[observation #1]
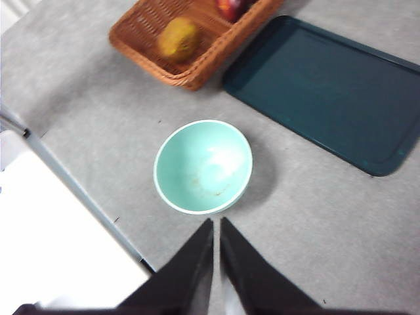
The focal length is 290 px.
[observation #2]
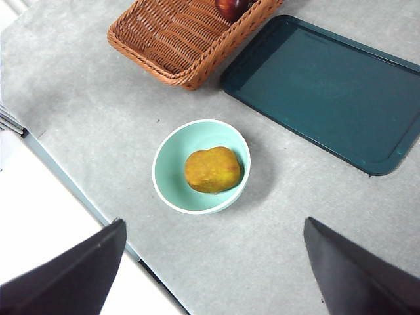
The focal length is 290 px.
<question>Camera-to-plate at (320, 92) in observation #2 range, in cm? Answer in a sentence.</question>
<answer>Along the camera's viewing axis, the plate at (320, 92) in observation #2 is 40.4 cm out.</answer>
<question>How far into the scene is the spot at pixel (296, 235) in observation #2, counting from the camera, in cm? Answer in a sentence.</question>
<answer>Along the camera's viewing axis, the spot at pixel (296, 235) in observation #2 is 34.1 cm out.</answer>
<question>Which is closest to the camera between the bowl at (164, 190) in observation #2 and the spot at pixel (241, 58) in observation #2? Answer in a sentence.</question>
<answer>Of the spot at pixel (241, 58) in observation #2 and the bowl at (164, 190) in observation #2, the one nearer the lens is the bowl at (164, 190) in observation #2.</answer>
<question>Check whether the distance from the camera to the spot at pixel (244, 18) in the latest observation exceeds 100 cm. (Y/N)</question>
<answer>N</answer>
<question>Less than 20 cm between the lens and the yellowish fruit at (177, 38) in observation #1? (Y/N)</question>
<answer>N</answer>
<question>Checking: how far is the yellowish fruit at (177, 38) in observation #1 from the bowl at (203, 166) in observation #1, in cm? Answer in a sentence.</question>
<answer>The vector from the yellowish fruit at (177, 38) in observation #1 to the bowl at (203, 166) in observation #1 has a length of 19.6 cm.</answer>
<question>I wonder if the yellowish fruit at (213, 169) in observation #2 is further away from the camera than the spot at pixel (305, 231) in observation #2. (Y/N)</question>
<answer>Y</answer>
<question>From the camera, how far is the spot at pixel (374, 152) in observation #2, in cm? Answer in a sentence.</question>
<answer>Along the camera's viewing axis, the spot at pixel (374, 152) in observation #2 is 35.4 cm out.</answer>
